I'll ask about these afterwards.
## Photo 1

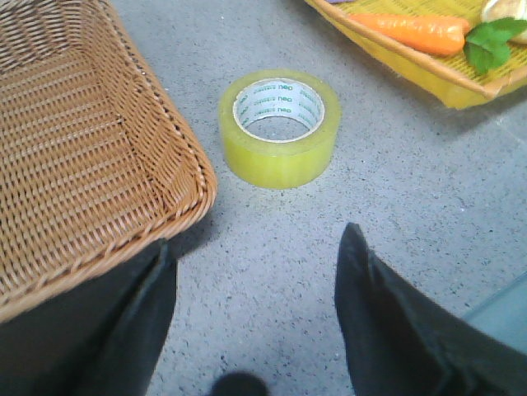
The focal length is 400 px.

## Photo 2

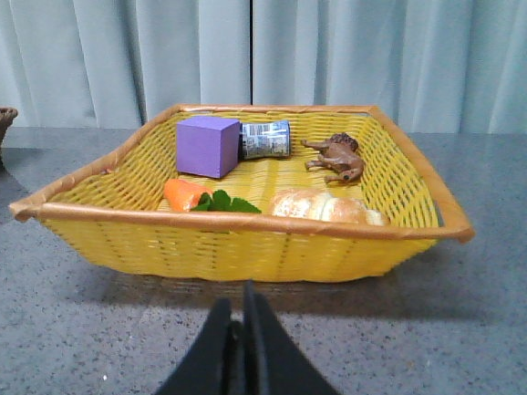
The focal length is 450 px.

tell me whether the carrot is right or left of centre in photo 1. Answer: right
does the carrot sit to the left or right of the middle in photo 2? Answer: left
